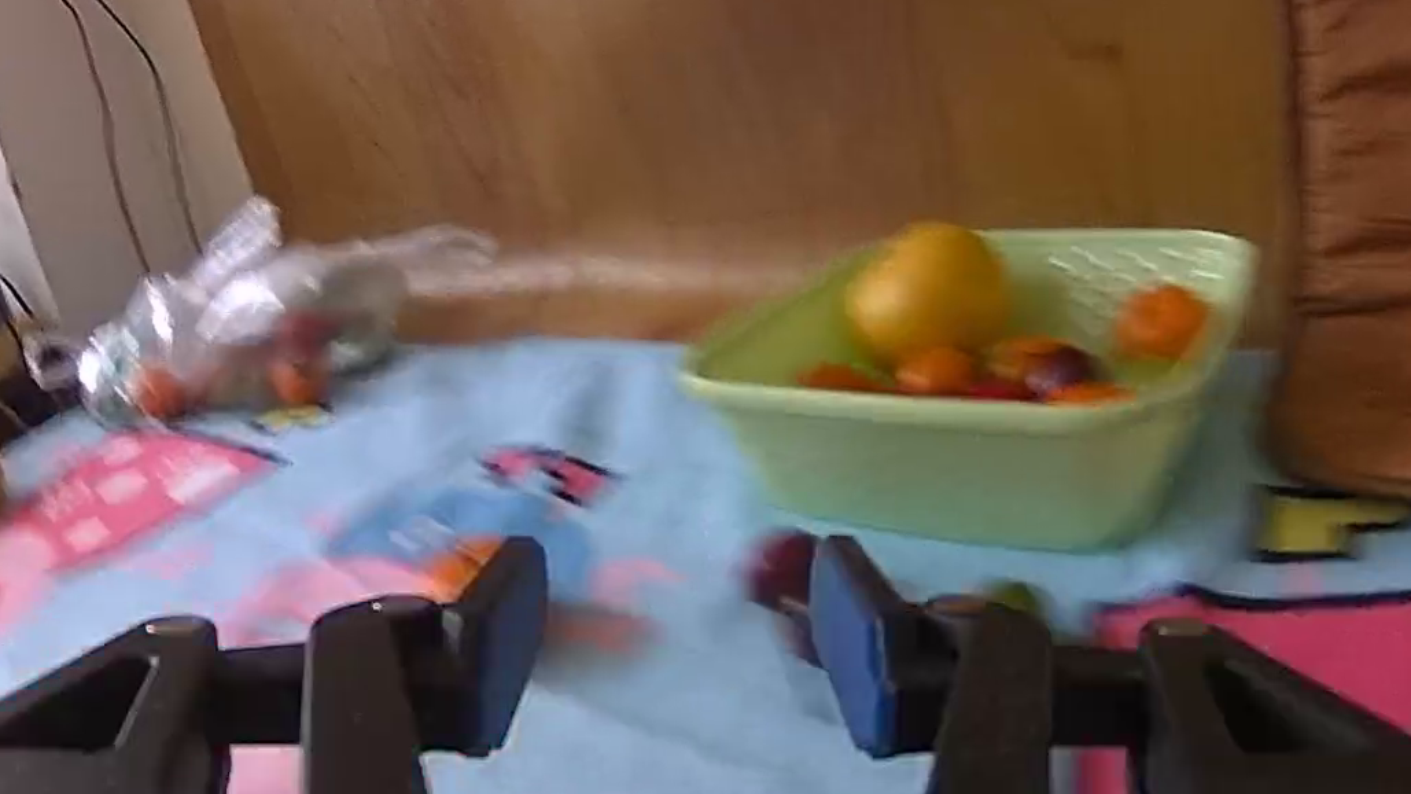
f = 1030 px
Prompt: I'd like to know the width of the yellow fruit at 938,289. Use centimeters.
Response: Around 6.4 cm across.

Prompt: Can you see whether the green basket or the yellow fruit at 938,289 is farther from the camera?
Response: The yellow fruit lies farther out.

